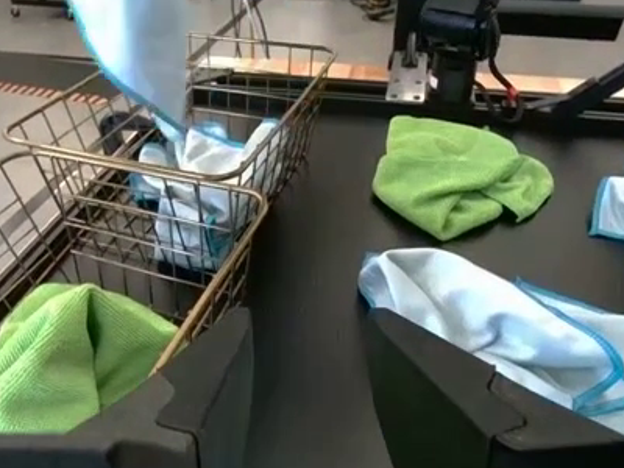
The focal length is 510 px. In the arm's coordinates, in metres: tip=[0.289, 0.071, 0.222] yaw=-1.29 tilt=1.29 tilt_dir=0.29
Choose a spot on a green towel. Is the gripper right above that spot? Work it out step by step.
Green towel: at (453, 173)
Going straight down, the gripper lands: below the picture
Error right in the picture ≈ 0.170 m
Error up in the picture ≈ 0.370 m
Picture right, in the arm's axes = (cos(yaw), sin(yaw)) = (cos(-1.29), sin(-1.29)) = (0.277, -0.961)
Picture up, in the arm's axes = (-sin(yaw), cos(yaw)) = (0.961, 0.277)
Move = error right · picture right + error up · picture up = 0.170 · (0.277, -0.961) + 0.370 · (0.961, 0.277) = (0.403, -0.061) m
New position = tip + move = (0.289, 0.071) + (0.403, -0.061) = (0.692, 0.010) m
Distance to move = √(0.403² + (-0.061)²) = 0.408 m
Lined up (within 0.02 m)? 0.408 ≥ 0.02, so no
